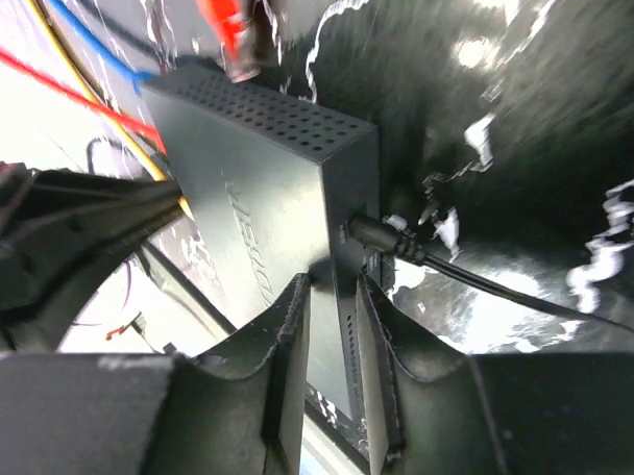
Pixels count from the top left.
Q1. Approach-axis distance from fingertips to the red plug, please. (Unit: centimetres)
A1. 4.5

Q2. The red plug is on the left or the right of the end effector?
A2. left

